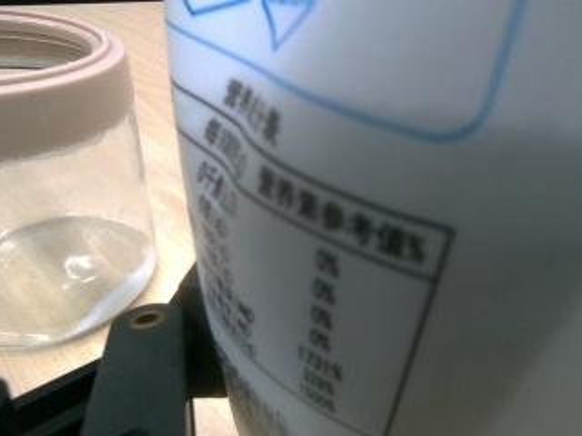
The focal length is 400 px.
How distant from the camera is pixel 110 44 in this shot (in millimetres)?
131

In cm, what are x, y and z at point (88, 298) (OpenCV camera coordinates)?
(-7.7, 3.1, 15.6)

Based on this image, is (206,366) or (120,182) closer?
(206,366)

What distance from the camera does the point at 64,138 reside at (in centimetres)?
11.4

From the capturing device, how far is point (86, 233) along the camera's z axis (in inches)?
5.65

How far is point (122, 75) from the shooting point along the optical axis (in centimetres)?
13.1

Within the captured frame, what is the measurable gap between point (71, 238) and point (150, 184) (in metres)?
0.09

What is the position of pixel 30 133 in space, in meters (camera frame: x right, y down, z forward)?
(-0.066, -0.022, 0.105)

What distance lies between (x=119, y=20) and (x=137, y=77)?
0.19 metres

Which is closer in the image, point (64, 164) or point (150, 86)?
point (64, 164)

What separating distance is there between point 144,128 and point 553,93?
0.918 ft

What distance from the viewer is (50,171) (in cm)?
11.9

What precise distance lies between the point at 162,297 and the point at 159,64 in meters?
0.29

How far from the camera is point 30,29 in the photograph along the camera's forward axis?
0.449 ft

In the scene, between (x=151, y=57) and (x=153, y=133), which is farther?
(x=151, y=57)

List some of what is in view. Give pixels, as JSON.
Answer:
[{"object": "pouch", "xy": [442, 209]}]

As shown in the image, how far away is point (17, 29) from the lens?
137mm

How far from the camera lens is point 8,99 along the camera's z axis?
0.10m
